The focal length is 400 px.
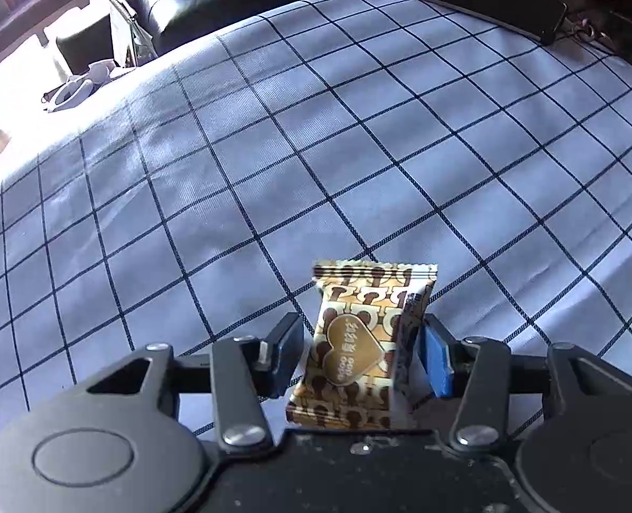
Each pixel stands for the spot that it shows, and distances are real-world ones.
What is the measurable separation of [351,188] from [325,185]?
0.01m

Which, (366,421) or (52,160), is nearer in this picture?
(366,421)

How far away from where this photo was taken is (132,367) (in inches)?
3.49

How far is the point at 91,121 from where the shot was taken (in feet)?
0.81

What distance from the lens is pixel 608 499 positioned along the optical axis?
3.8cm

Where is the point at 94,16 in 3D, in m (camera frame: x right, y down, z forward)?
(-0.932, -0.925, 1.203)

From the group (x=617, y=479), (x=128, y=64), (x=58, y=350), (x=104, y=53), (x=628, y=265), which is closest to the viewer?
(x=617, y=479)

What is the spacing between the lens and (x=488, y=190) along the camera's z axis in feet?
0.62

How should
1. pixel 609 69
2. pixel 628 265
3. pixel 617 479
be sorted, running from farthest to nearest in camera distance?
1. pixel 609 69
2. pixel 628 265
3. pixel 617 479

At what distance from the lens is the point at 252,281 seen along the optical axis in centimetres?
18.5

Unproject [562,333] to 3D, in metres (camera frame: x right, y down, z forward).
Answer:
(0.110, 0.037, 0.153)

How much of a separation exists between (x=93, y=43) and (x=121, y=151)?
1.43 meters

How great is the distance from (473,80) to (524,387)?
0.694ft

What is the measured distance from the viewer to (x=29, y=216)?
22.2 cm

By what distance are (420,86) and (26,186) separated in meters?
0.29

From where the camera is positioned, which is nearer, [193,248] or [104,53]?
[193,248]

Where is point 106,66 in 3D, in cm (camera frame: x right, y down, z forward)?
(-40.3, -33.8, 60.7)

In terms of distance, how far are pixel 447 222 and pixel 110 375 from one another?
0.16 m

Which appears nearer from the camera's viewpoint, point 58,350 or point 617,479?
point 617,479

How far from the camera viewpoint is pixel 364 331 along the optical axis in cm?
13.8

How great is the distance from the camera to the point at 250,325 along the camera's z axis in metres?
0.18

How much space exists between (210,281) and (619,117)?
278 mm

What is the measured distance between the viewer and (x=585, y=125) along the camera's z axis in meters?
0.20
